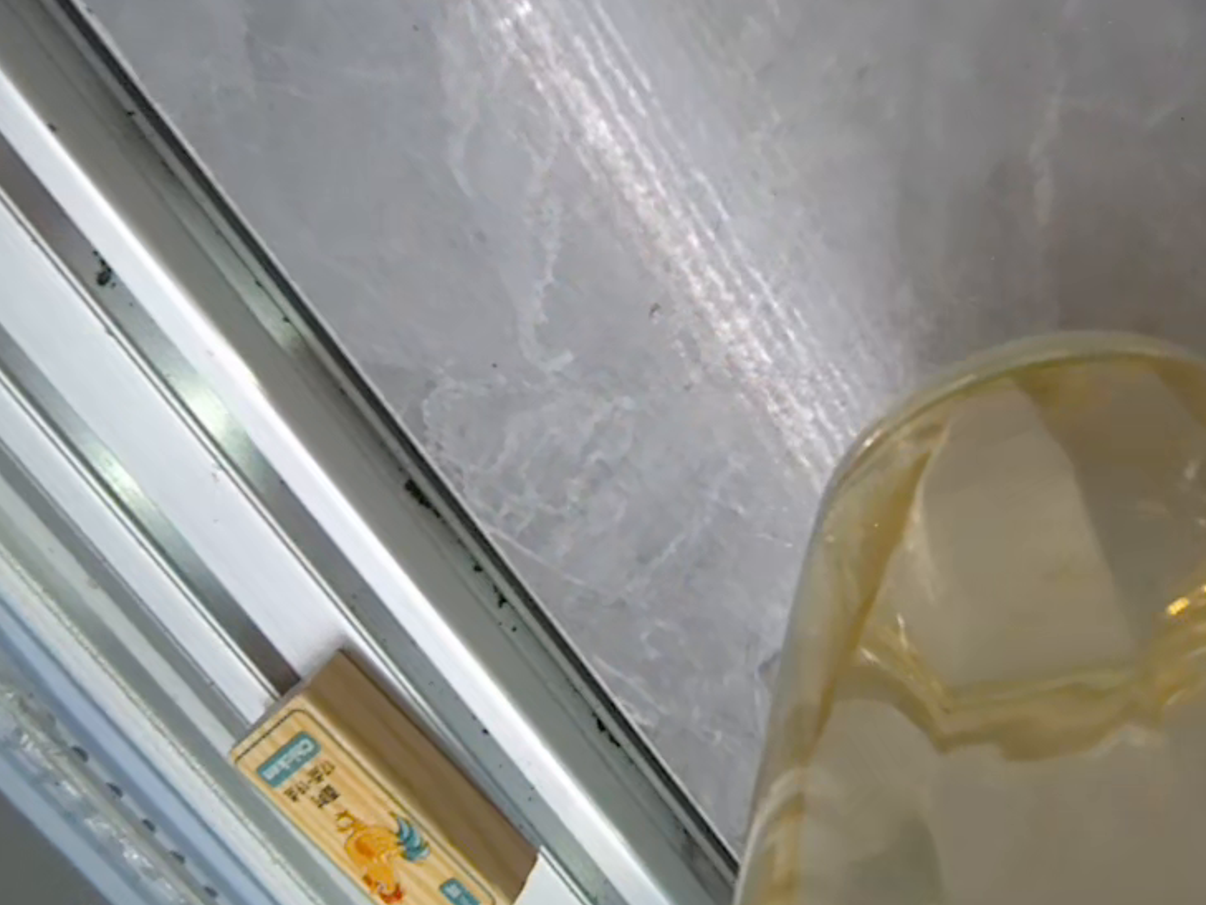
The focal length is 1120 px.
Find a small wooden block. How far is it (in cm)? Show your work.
Pixel: (381, 826)
Edges: (336, 866), (446, 756)
Size in the image = √((446 − 336)² + (866 − 756)²) = 156 px
True size ≈ 3.2 cm
Distance from the camera = focal length × true size ÷ size in the image = 1120 × 3.2 ÷ 156 = 23.0 cm
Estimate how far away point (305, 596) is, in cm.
22.4
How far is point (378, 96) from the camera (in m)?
0.177
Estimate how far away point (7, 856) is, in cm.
27.2
